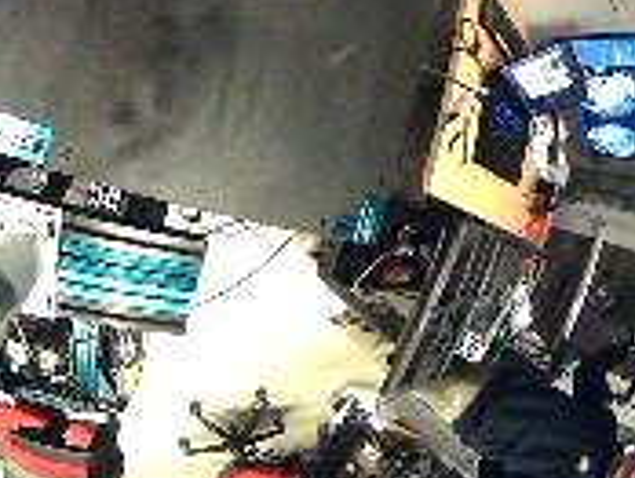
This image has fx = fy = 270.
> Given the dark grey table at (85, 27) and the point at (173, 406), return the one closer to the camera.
dark grey table at (85, 27)
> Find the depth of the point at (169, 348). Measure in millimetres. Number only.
1203
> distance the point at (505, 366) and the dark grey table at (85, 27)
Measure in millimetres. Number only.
1495
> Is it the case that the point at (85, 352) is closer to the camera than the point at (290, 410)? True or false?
true
